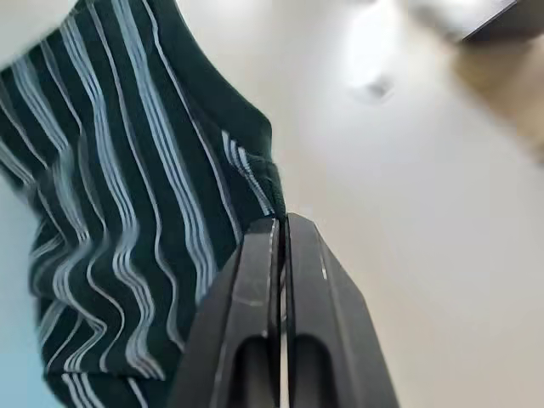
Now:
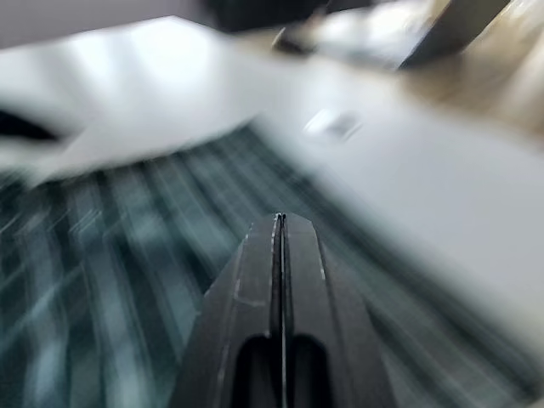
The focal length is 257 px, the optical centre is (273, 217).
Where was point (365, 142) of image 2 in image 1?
[397, 109]
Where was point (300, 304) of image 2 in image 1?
on the gripper
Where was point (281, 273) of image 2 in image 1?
on the gripper
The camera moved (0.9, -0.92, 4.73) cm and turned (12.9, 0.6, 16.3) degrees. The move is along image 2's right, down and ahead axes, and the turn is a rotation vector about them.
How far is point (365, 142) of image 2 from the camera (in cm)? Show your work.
Match in image 1: (397, 109)
Lens distortion: small
Without the rotation = (397, 109) rotated by (-12.9, -0.6, -16.3) degrees = (360, 145)
Shift in x = 360 − 365 = -5 px, too small to triangulate
Depth by eye ≈ 28.0 cm
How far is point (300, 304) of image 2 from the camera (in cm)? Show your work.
Match in image 1: it moves with the camera, so can't triangulate
Depth by eye ≈ 5.7 cm
